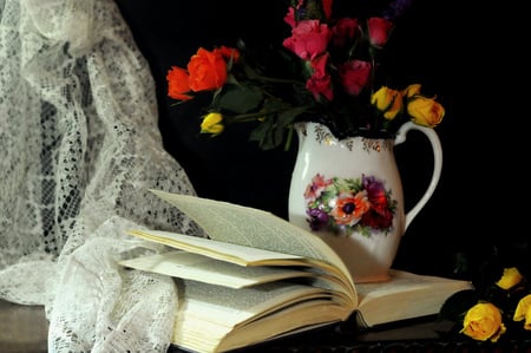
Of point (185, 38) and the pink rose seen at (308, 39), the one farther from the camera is point (185, 38).
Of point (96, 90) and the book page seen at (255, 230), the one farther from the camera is point (96, 90).
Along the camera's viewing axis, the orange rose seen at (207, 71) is 933 millimetres out.
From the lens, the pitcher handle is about 1005 millimetres away.
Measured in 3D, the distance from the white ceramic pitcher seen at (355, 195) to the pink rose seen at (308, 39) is 131 millimetres.
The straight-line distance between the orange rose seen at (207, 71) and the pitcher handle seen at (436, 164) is 218 millimetres.
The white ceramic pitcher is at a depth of 947 millimetres.
